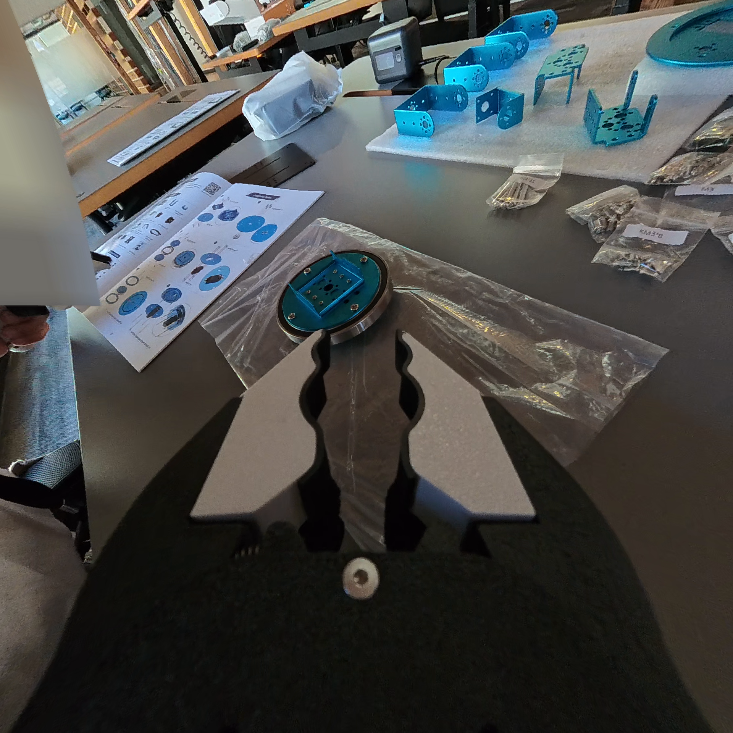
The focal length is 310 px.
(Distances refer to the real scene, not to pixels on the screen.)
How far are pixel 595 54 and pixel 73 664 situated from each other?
1.839 ft

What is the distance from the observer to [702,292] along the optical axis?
162mm

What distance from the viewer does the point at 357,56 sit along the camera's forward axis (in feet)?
7.497

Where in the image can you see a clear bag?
(496, 357)

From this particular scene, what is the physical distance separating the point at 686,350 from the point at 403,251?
0.190 metres

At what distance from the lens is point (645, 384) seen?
14.7 centimetres

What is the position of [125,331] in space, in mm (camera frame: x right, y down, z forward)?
(-269, -39, 343)

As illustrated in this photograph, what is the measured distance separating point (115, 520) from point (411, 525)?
200 mm

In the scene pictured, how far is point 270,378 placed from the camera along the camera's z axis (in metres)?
0.102

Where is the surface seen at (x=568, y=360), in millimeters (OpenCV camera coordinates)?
(108, -3, 165)

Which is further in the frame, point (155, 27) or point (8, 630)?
point (155, 27)

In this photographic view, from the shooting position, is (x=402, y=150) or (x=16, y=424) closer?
(x=402, y=150)

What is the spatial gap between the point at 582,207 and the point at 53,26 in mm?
7853

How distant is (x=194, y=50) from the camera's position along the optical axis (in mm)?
3397

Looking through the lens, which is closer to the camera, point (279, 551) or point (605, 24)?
point (279, 551)

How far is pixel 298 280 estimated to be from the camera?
0.843ft

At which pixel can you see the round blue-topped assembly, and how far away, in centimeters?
(333, 295), 23.1 centimeters

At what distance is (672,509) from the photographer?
0.120 meters

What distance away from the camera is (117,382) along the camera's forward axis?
294mm
